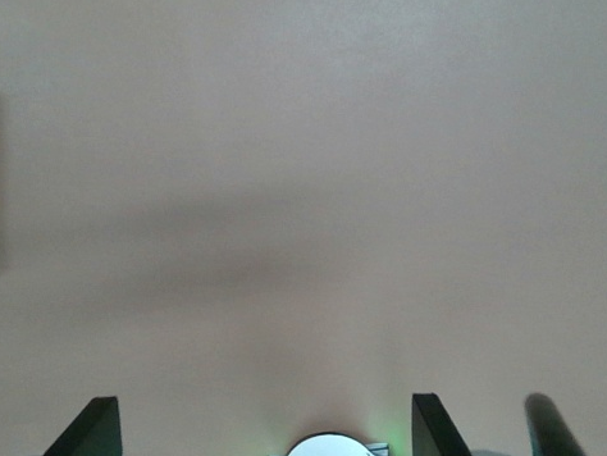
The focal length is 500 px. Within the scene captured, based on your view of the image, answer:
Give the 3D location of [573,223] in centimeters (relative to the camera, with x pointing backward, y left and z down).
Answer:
(-66.1, -36.0, -0.6)

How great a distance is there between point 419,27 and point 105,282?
541mm

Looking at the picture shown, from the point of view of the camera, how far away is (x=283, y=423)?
0.755m

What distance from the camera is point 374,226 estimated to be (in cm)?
67.0

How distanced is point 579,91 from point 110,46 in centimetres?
59.2

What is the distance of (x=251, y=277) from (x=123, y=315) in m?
0.198

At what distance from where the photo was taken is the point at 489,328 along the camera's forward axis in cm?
70.4

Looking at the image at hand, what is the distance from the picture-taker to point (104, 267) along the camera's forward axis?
2.283 ft

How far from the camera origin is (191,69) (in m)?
0.622

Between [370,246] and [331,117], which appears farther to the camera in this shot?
[370,246]

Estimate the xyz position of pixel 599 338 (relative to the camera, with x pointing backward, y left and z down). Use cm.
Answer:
(-70.4, -42.1, 15.7)

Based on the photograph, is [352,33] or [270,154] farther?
[270,154]

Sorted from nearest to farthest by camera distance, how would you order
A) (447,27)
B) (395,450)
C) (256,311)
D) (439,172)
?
(447,27)
(439,172)
(256,311)
(395,450)

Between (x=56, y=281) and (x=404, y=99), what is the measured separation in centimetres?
54.2

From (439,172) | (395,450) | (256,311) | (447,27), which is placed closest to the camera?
(447,27)

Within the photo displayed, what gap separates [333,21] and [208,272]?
0.369m

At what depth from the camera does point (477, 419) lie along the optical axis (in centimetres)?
74.4

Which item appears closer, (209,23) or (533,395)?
(209,23)

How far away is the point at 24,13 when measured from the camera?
60.9cm

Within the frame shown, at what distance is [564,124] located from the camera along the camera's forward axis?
628 millimetres

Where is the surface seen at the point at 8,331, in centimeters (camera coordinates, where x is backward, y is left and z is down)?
(-72.7, 43.8, 15.3)

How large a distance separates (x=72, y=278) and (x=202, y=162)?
0.846 feet

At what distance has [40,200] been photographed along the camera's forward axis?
2.207ft
